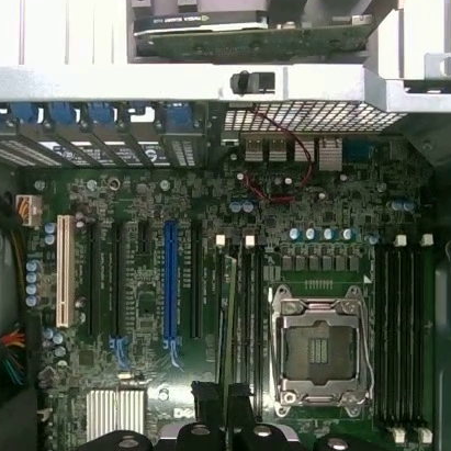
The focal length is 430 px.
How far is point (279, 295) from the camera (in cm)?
33.9
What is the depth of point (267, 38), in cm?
29.1
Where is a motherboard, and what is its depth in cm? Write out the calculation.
Position in the image: (283, 283)
Endpoints: (26, 299), (432, 299)
Span in the image = 432 - 26 = 406 px
Real span: about 31.8 cm
Distance from the camera = focal length * real span / span in the image = 430 * 31.8 / 406 = 33.7 cm
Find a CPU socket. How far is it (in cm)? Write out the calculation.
Position in the image: (319, 363)
Endpoints: (320, 406), (322, 297)
Span in the image = sqrt((322 - 320)^2 + (406 - 297)^2) = 109 px
Real span: about 8.5 cm
Distance from the camera = focal length * real span / span in the image = 430 * 8.5 / 109 = 33.5 cm
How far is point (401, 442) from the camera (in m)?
0.32
